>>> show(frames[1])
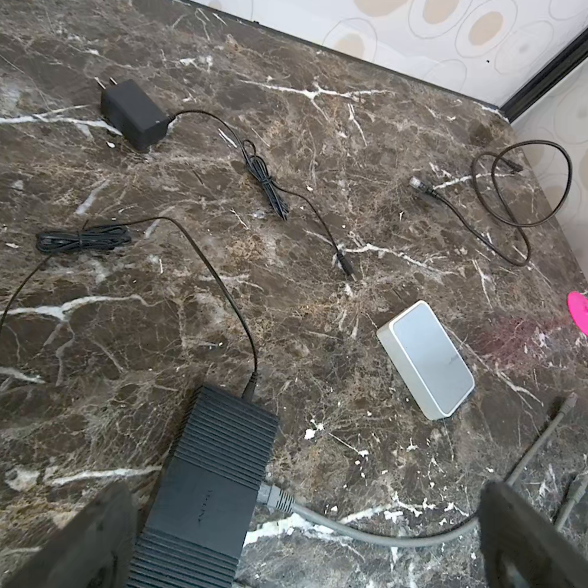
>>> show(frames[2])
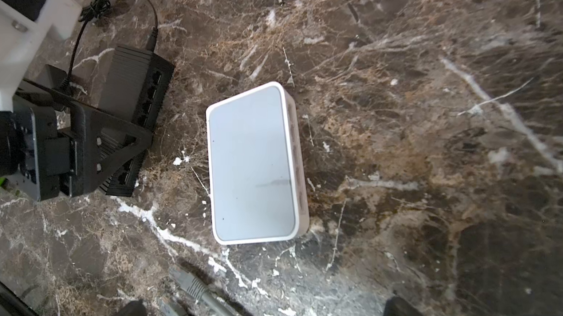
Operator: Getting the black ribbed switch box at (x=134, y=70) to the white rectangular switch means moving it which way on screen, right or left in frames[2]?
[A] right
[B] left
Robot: A
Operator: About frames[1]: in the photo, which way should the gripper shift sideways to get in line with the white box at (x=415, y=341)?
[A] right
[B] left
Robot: A
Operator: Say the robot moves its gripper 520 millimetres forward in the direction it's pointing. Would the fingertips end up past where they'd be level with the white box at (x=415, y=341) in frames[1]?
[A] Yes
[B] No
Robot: A
